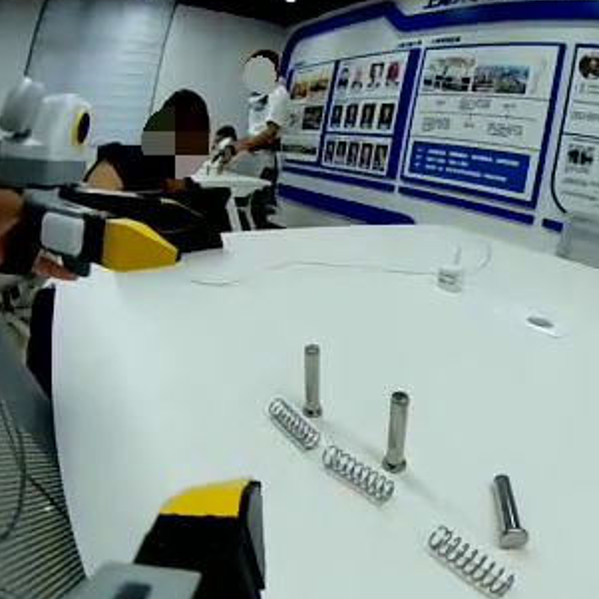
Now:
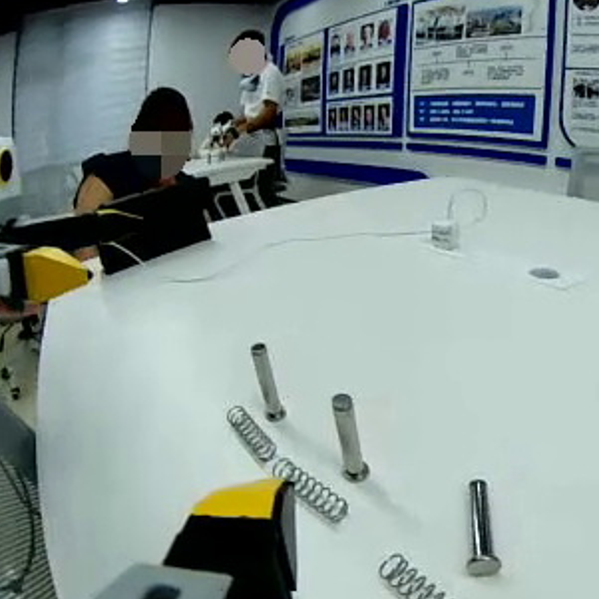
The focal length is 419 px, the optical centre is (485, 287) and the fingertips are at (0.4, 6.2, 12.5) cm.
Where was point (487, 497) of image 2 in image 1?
[511, 489]
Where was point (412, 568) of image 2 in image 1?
[457, 537]
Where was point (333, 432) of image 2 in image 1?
[383, 425]
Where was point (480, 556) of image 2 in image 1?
[511, 530]
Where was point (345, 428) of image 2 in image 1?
[394, 423]
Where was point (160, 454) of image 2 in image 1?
[199, 435]
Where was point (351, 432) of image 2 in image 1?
[399, 427]
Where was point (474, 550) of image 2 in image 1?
[504, 527]
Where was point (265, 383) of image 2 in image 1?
[310, 382]
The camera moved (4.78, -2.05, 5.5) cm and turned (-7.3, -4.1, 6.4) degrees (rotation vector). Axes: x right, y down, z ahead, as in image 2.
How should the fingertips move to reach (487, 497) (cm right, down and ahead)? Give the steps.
In image 1: (511, 489)
Lens distortion: large, but it has little effect on this depth
Without the rotation = (511, 489) rotated by (7.3, 4.1, -6.4) degrees = (558, 423)
Shift in y = 423 - 497 = -74 px
Pixels from centre = 423 - 287 = 136 px
Depth = (focal length × move down - pixels from centre × move ahead) / shift = (419 × (-2.05) - 136 × 5.5) / (-74) = (-858.95 - 748) / (-74) = -1606.95 / (-74) = 21.7 cm
Right of the camera ≈ 0.1 cm
Down from the camera ≈ 11.9 cm
Offset = (right, down, depth) - fingertips = (0.1, 11.9, 21.7) - (0.4, 6.2, 12.5) = (-0.3, 5.7, 9.2) cm
Would the fingertips close on that exact spot? no
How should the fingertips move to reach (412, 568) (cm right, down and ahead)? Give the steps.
In image 1: (457, 537)
Lens distortion: too large to triangulate
Estimated depth ≈ 17.2 cm
Right of the camera ≈ -3.6 cm
Down from the camera ≈ 13.9 cm
Offset = (right, down, depth) - fingertips = (-3.6, 13.9, 17.2) - (0.4, 6.2, 12.5) = (-4.0, 7.7, 4.7) cm
Would the fingertips close on that exact spot? no
